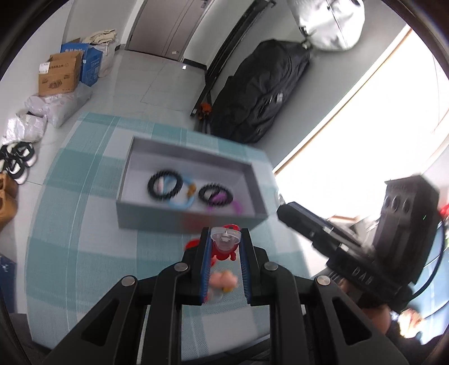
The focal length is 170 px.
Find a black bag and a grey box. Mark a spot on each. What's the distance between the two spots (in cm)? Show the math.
Black bag: pixel (250, 100), depth ≈ 47.5 cm
Grey box: pixel (148, 156), depth ≈ 21.6 cm
Difference across the image ≈ 29.4 cm
Depth difference = 47.5 - 21.6 = 25.9 cm
Straight-line distance = √(difference across the image² + depth difference²) = √(29.4² + 25.9²) = 39.2 cm
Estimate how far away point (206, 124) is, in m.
1.103
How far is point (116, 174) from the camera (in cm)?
21.1
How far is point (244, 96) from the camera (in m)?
0.474
